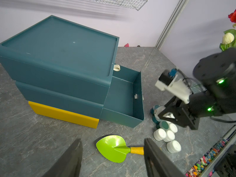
Measure the gap from the fingertips to the green shovel at (113,148). Measure in cm. Digits only.
25.7
